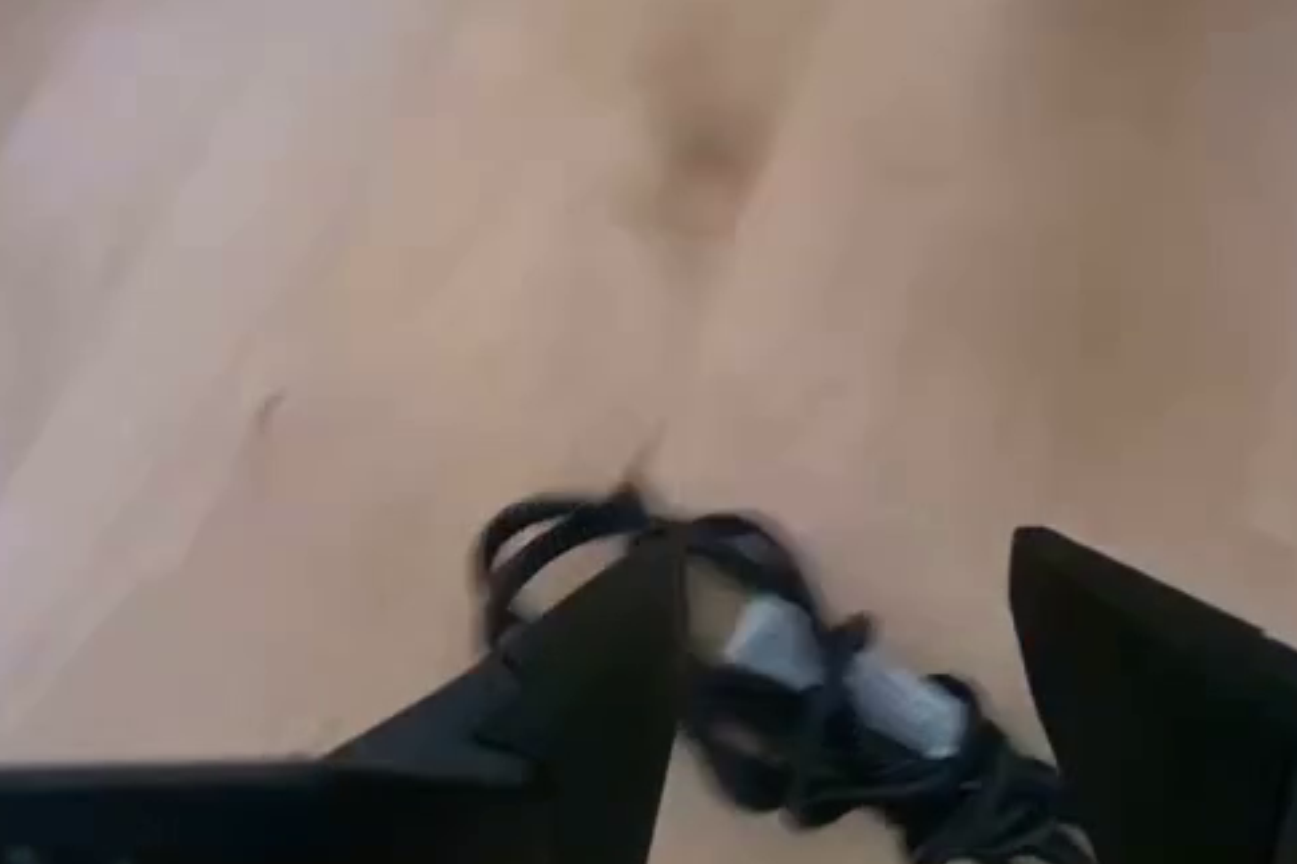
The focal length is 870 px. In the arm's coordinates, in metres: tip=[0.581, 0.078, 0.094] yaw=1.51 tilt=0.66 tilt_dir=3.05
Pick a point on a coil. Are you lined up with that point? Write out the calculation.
Coil: at (819, 702)
Going straight down, the gripper lands at: (817, 626)
Error right in the image ≈ 0.000 m
Error up in the image ≈ -0.015 m
Image right, in the arm's axes = (cos(yaw), sin(yaw)) = (cos(1.51), sin(1.51)) = (0.061, 0.998)
Image up, in the arm's axes = (-sin(yaw), cos(yaw)) = (-0.998, 0.061)
Move = error right * image right + error up * image up = 0.000 * (0.061, 0.998) + (-0.015) * (-0.998, 0.061) = (0.015, -0.001) m
Target = tip + move = (0.581, 0.078) + (0.015, -0.001) = (0.596, 0.077) m
Length of the move = sqrt(0.015^2 + (-0.001)^2) = 0.015 m
Lined up (within 0.02 m)? 0.015 < 0.02, so yes
